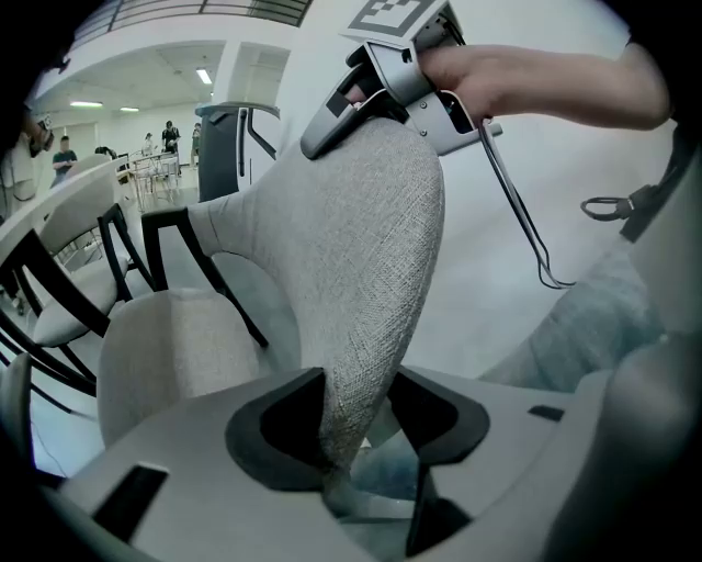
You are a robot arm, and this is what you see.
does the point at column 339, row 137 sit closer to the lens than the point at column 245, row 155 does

yes

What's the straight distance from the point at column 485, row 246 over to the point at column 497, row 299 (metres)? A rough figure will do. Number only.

0.13

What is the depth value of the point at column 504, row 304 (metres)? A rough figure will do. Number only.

0.31

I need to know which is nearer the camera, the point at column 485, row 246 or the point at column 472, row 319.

point at column 485, row 246

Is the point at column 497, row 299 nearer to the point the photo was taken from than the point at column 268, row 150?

yes

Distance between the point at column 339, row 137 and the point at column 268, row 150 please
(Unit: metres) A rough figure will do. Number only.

1.57

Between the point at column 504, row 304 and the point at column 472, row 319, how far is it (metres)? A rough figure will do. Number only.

0.09

